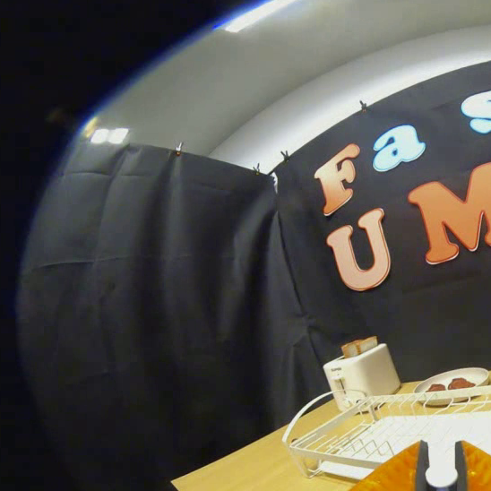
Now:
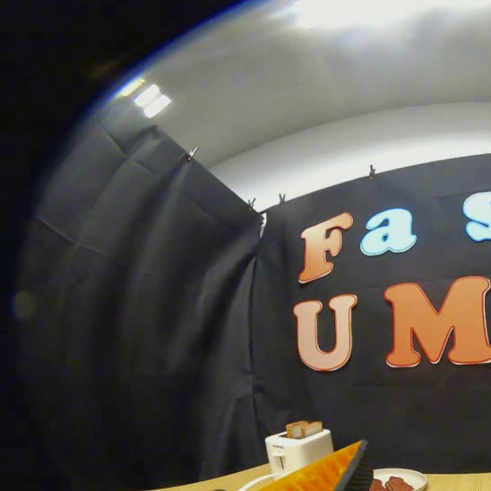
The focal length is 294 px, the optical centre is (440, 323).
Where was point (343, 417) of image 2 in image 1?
[397, 328]
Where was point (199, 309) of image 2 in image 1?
[235, 268]
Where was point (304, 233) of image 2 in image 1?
[316, 173]
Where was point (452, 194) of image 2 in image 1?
[448, 102]
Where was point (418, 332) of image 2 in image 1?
[450, 224]
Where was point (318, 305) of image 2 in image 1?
[348, 228]
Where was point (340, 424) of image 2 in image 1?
[395, 336]
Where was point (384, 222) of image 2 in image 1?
[390, 140]
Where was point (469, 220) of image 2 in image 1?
[471, 118]
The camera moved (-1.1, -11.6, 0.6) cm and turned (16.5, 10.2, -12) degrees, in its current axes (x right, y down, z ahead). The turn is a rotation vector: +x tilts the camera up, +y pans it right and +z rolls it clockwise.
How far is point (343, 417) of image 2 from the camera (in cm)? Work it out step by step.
Match in image 1: (397, 328)
Lens distortion: too large to triangulate
Estimated depth: about 91.8 cm
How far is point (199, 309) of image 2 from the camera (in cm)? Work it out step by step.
Match in image 1: (235, 268)
Lens distortion: too large to triangulate
Estimated depth: about 86.6 cm
